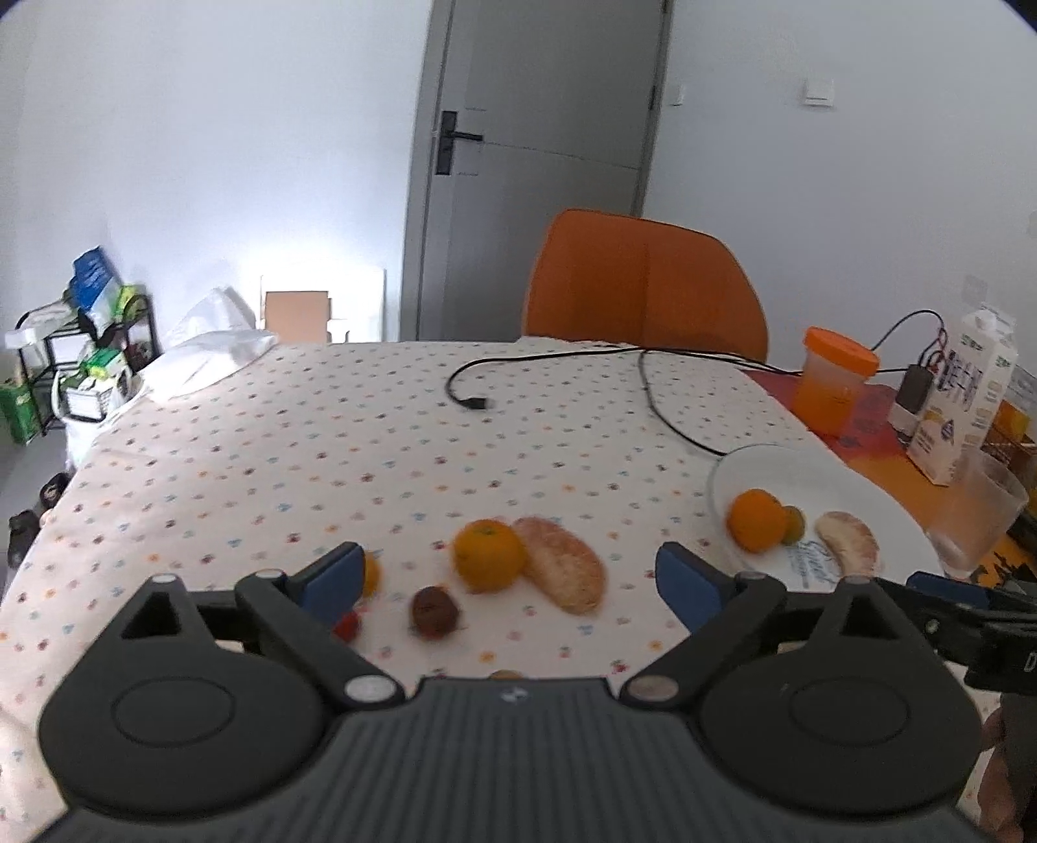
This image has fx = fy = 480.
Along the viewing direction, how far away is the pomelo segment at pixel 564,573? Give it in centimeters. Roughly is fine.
25 centimeters.

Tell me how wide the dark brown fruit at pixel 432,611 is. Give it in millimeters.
25 millimeters.

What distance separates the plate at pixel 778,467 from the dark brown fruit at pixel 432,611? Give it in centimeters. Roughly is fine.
29 centimeters.

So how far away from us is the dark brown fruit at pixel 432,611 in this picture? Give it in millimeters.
216 millimeters.

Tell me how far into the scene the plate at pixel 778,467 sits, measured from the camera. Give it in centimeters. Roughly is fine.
35 centimeters.

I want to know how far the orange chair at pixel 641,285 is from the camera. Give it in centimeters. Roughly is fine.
80 centimeters.

